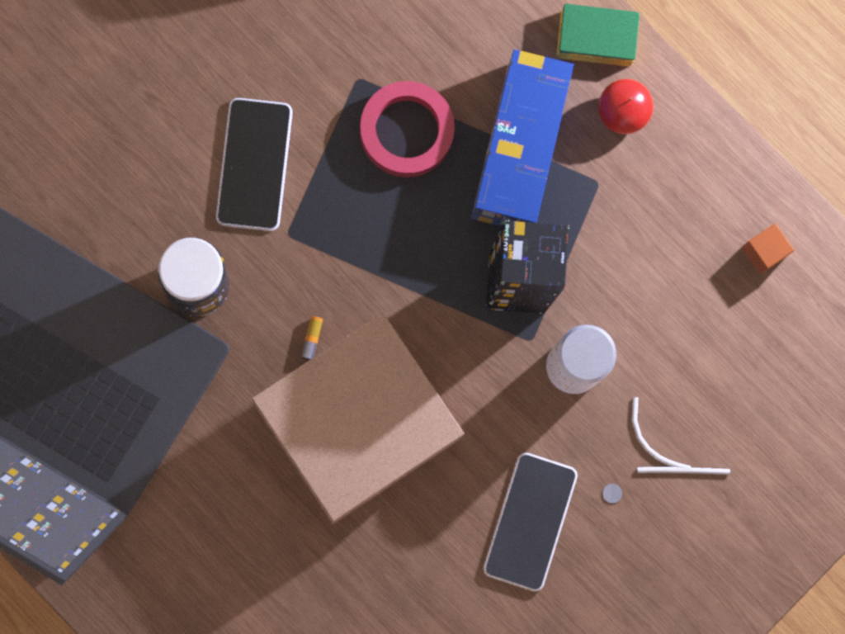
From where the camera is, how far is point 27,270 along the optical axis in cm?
229.9

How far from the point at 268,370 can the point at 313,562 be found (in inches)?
9.04

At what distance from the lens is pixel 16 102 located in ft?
7.673

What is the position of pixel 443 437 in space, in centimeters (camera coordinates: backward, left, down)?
(-221.7, -2.4, 13.6)

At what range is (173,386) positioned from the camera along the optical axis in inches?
90.09

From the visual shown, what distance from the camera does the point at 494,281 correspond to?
222.7 cm

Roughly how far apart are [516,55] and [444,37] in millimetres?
111

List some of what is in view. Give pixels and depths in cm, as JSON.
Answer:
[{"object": "phone", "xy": [530, 522], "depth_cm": 229.1}, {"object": "cube", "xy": [767, 248], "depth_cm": 231.9}]

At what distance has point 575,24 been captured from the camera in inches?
92.64

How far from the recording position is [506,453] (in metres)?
2.309

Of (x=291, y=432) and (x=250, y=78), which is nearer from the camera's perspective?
(x=291, y=432)

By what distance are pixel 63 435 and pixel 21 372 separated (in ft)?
0.289

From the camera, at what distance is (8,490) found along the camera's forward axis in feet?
7.113

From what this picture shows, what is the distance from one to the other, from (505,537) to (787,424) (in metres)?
0.362

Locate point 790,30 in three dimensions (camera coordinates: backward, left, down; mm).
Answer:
(-3302, -615, -479)

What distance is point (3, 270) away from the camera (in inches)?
90.45
